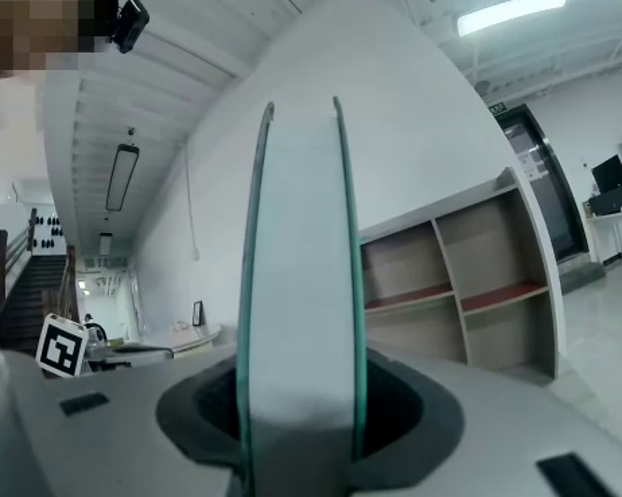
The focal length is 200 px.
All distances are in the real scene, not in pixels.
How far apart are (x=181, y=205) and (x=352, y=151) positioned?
5.675ft

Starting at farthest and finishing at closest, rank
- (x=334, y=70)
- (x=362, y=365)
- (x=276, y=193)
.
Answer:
(x=334, y=70) → (x=276, y=193) → (x=362, y=365)

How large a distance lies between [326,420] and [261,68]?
1.705 meters

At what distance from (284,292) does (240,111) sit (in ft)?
5.144

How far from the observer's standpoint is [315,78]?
2.802ft

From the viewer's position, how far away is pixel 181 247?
1734 mm

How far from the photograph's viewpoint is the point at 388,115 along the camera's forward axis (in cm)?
67.3

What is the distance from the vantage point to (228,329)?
130.0 cm

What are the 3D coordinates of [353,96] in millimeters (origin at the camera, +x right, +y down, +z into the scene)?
(186, -664, 747)

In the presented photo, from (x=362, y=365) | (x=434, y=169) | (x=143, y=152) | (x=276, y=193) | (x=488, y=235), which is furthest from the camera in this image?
(x=143, y=152)

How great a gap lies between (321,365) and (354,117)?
3.025 feet

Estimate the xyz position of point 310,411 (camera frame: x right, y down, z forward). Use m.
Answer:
(0.000, 0.063, 0.067)

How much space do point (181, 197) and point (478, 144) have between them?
220.4 cm

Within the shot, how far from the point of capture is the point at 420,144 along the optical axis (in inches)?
24.33

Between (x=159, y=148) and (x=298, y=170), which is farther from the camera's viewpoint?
(x=159, y=148)

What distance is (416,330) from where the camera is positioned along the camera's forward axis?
64.6 centimetres

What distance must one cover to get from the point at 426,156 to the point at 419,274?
409 millimetres

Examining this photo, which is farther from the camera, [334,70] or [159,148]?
[159,148]

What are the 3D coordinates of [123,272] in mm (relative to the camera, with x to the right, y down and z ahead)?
(-4647, 636, 3958)

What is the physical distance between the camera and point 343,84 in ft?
2.522

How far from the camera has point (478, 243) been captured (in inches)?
20.79

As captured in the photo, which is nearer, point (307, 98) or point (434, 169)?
point (434, 169)

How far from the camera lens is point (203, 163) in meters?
1.478
